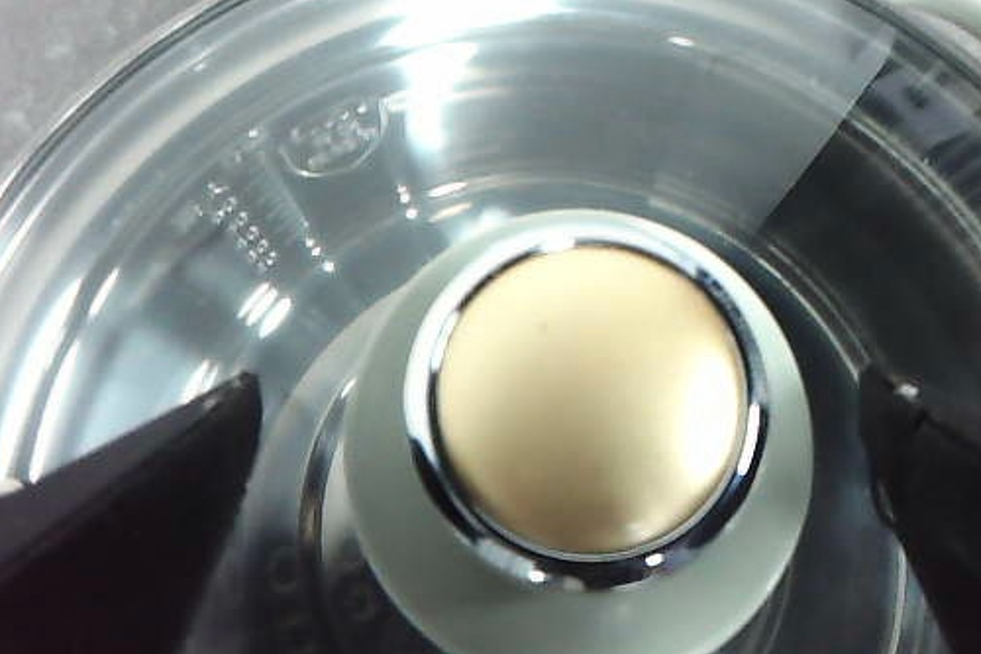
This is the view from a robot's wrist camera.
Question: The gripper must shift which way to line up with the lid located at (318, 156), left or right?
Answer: Hmm, left.

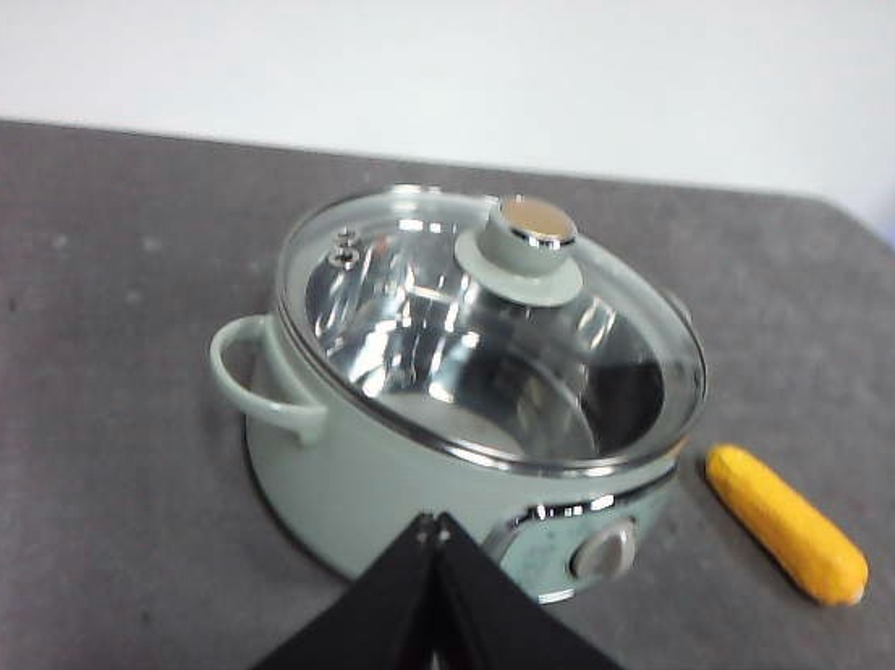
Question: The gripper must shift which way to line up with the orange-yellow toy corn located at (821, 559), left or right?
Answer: Hmm, right.

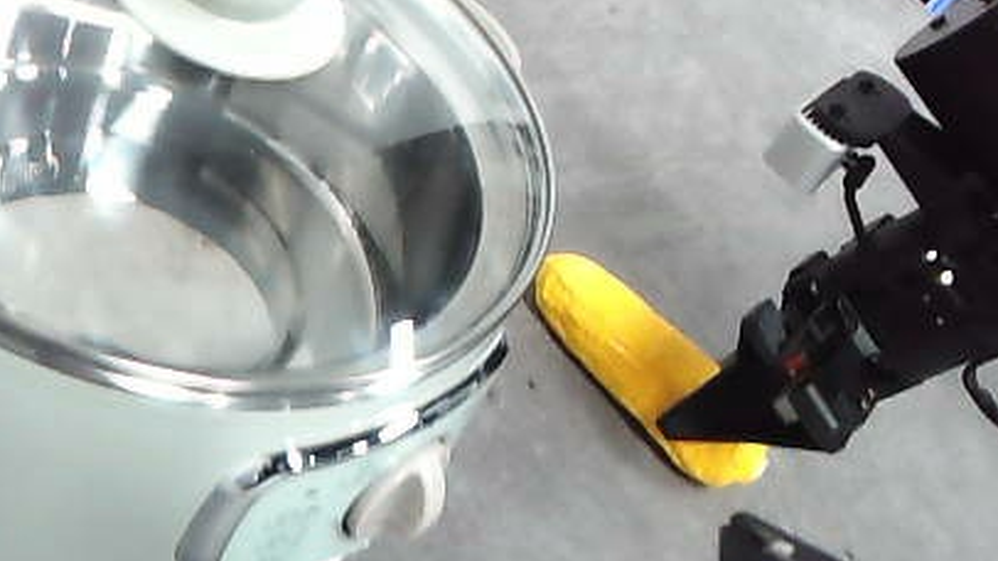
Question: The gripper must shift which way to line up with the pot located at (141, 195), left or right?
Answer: Hmm, left.

